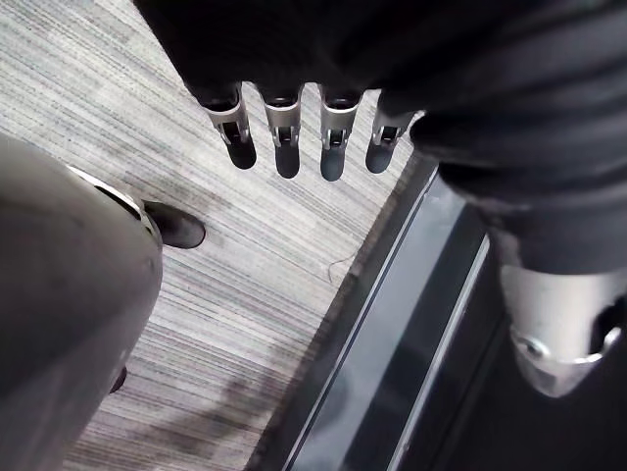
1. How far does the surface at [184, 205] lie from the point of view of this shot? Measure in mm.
525
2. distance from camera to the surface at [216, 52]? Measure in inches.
2.8
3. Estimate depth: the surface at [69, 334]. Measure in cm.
11.2
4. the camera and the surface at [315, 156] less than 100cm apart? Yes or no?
Yes
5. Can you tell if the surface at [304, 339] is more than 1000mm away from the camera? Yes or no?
No
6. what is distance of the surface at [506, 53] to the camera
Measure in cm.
4.9
